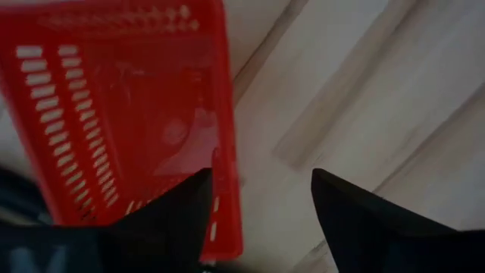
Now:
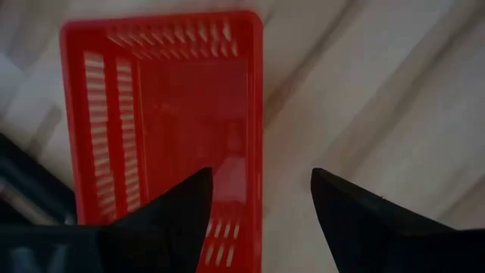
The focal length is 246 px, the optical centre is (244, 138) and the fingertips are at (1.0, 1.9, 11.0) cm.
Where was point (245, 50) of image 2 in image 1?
[206, 27]
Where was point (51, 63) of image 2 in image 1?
out of view
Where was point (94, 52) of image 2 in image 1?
[30, 45]
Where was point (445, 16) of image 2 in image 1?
out of view
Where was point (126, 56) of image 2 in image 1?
[68, 41]
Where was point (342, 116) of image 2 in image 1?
[315, 83]
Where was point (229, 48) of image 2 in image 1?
[187, 25]
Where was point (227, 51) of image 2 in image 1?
[185, 27]
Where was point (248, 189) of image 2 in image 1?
[224, 163]
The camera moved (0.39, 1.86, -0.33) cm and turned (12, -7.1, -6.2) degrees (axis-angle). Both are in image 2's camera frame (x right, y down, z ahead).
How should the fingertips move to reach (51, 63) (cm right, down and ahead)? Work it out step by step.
Match in image 1: out of view, so can't triangulate
Depth ≈ 19.5 cm
Right of the camera ≈ -15.5 cm
Down from the camera ≈ -6.1 cm
From the fingertips = (right, down, depth) − fingertips = (-15.5, -6.1, 19.5) − (1.0, 1.9, 11.0) = (-16.5, -8.0, 8.5) cm
Between the fingers? no
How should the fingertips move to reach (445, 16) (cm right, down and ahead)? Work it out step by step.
Match in image 1: out of view, so can't triangulate
Depth ≈ 15.2 cm
Right of the camera ≈ 12.6 cm
Down from the camera ≈ -7.7 cm
From the fingertips = (right, down, depth) − fingertips = (12.6, -7.7, 15.2) − (1.0, 1.9, 11.0) = (11.6, -9.6, 4.2) cm
Between the fingers? no
